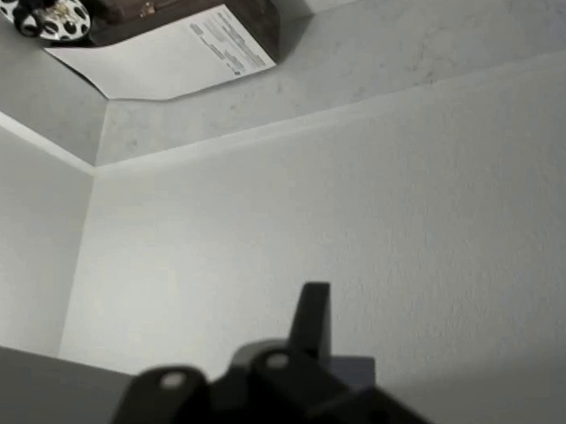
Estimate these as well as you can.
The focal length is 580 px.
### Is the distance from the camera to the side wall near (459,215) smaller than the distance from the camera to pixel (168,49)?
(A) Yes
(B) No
A

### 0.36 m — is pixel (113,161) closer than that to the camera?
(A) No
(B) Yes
A

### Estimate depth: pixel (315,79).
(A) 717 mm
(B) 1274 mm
A

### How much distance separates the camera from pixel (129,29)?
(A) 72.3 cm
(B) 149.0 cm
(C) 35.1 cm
A

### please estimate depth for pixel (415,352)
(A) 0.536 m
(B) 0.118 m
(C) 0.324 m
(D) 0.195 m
A

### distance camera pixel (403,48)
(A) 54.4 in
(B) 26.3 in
B

